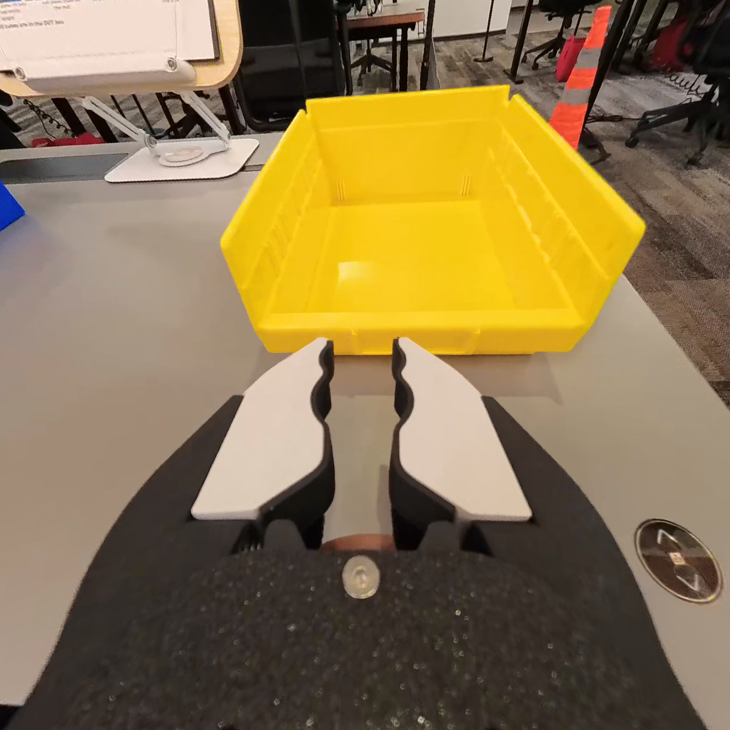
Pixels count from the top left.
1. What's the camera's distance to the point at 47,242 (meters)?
0.386
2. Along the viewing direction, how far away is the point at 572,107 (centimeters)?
136.6
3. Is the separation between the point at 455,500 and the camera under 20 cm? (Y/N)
Y
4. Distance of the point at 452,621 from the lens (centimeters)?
4.5
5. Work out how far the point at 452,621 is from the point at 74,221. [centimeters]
60.0
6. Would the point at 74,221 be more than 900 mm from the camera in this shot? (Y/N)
N
